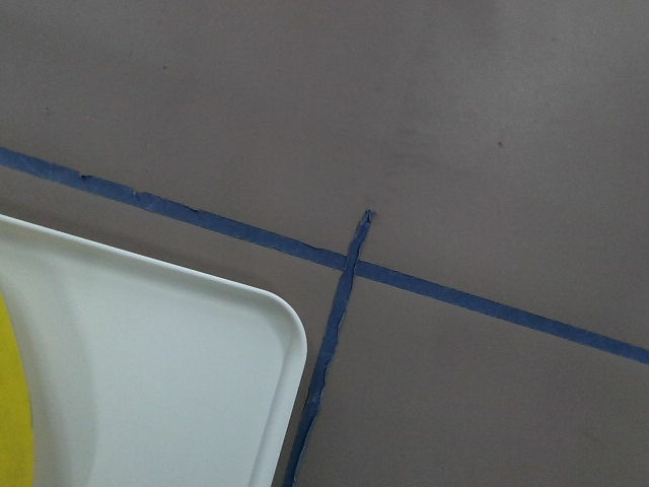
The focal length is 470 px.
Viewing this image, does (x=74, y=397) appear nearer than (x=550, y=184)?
Yes

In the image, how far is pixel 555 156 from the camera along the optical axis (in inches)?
12.92

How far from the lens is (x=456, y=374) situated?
0.30m

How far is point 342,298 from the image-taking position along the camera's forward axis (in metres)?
0.29

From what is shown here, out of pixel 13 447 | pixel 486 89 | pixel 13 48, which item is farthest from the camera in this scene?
pixel 486 89

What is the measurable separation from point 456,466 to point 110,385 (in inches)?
8.36

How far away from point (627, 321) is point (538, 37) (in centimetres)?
20.9

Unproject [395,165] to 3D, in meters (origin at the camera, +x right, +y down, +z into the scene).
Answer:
(0.046, -0.052, 0.306)

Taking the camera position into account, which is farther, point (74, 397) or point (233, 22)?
point (233, 22)

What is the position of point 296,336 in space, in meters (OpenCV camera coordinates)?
(-0.017, 0.053, 0.275)

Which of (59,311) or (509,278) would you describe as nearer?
(59,311)

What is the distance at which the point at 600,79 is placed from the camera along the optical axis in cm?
34.2

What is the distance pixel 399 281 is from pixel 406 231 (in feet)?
0.11

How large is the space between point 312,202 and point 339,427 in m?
0.14

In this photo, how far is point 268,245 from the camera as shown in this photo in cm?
28.5

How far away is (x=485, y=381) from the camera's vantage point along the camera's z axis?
0.994 feet

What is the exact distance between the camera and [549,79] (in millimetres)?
333

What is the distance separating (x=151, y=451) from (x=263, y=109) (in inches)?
8.24

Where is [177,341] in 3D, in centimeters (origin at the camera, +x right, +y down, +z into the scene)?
(-8.4, 5.4, 26.8)

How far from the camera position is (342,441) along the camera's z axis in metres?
0.28

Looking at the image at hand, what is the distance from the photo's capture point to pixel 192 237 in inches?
10.92

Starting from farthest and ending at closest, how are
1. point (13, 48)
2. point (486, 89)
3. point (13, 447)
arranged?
point (486, 89), point (13, 48), point (13, 447)

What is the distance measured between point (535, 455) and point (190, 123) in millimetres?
302
